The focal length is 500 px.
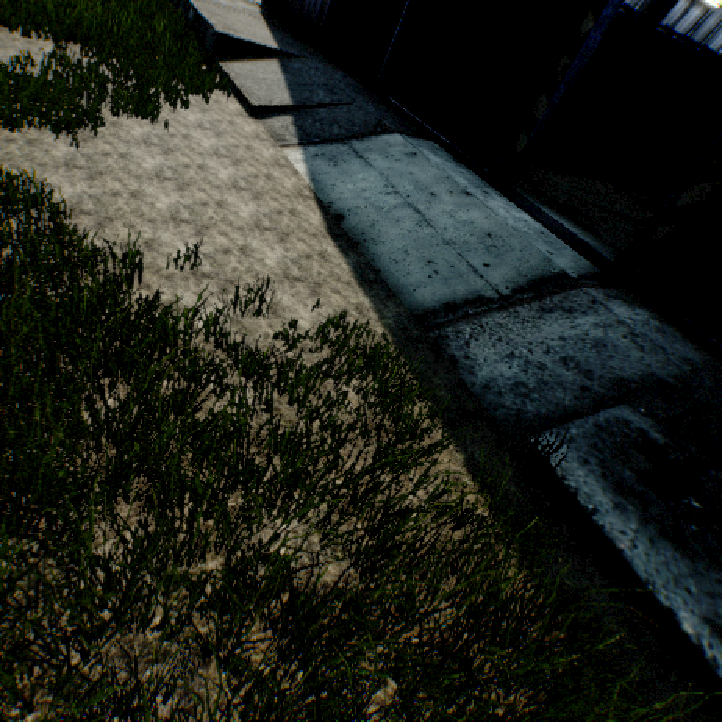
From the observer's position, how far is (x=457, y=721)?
102 inches

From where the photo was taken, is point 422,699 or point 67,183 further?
point 67,183

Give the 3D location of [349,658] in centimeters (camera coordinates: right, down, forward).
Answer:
(-7, 133, 244)

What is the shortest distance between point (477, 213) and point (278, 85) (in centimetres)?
542

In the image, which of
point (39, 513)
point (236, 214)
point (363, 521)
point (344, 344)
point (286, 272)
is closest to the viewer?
point (39, 513)

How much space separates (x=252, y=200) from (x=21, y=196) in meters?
2.70

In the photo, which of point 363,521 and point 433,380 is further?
point 433,380

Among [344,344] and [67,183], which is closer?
[344,344]

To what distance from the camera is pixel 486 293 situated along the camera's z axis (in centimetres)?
599

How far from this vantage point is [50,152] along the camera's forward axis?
5192 millimetres

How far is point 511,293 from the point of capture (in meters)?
6.03

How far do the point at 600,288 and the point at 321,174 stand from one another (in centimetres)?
424

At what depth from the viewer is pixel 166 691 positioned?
7.37 feet

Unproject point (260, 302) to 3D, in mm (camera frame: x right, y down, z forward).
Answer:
(-883, -525, 4244)

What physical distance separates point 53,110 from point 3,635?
6363 millimetres

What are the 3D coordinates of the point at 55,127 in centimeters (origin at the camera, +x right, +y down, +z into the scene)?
(-379, -290, 561)

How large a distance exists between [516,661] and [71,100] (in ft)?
24.6

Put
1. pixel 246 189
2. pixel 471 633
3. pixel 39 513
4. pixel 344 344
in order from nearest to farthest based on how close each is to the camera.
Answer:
pixel 39 513 < pixel 471 633 < pixel 344 344 < pixel 246 189

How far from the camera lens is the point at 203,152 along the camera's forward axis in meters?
6.73

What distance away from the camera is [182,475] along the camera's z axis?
2613 millimetres

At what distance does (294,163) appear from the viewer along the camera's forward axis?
7.67 metres

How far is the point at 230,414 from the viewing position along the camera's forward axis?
3.01m

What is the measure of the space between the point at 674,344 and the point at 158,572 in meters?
5.76
